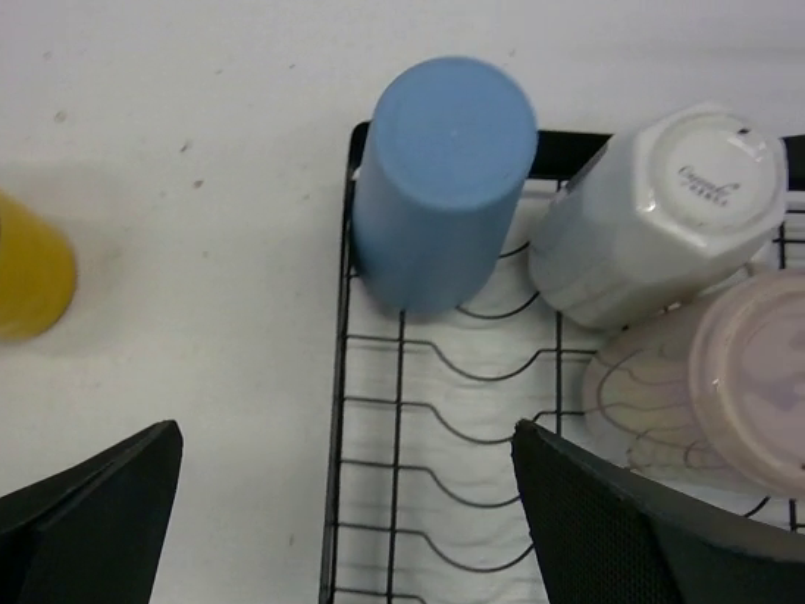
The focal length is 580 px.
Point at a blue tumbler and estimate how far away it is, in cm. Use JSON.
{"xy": [451, 140], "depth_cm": 20.7}
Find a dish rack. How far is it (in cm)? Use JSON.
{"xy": [435, 601], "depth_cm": 32.8}
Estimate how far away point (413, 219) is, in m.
0.219
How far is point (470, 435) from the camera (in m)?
0.345
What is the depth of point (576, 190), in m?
0.264
